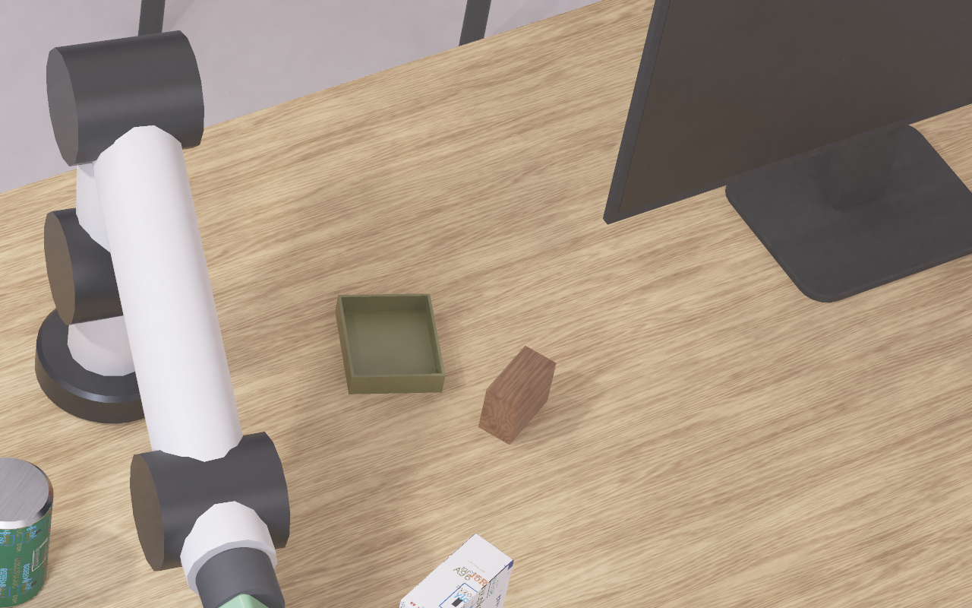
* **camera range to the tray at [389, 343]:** 325 centimeters
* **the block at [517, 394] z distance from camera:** 317 centimeters
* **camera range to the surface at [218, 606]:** 287 centimeters
